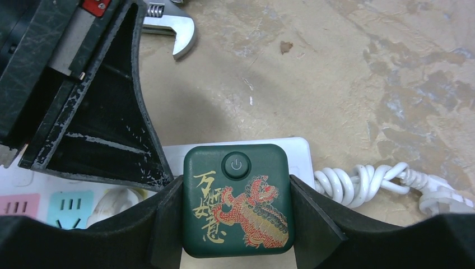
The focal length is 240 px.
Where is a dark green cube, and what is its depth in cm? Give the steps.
Position in the image: (238, 217)
Opposite edges: (183, 202), (290, 199)
Apparent size = sqrt((290 - 183)**2 + (202 - 199)**2) = 107 px
Physical size ~ 5.4 cm
Depth = focal length * physical size / apparent size = 240 * 5.4 / 107 = 12.1 cm
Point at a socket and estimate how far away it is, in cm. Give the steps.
Position in the image: (70, 209)
Opposite edges: (48, 209), (92, 209)
Apparent size = 92 - 48 = 44 px
Physical size ~ 3.4 cm
Depth = focal length * physical size / apparent size = 240 * 3.4 / 44 = 18.5 cm
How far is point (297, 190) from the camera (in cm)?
11.8
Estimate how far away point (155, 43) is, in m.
0.26
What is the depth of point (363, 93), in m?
0.24
